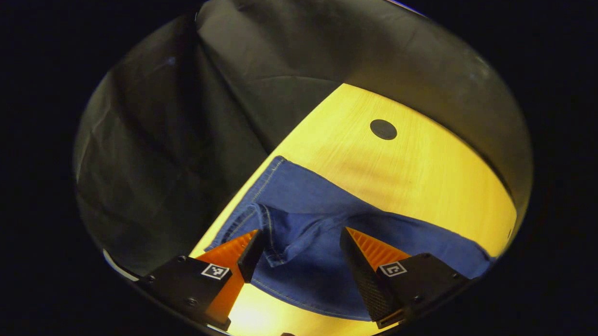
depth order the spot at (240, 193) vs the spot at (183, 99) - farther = The spot at (183, 99).
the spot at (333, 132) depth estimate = 0.253 m.
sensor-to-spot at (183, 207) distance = 0.492 m.
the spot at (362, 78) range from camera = 0.279 m.
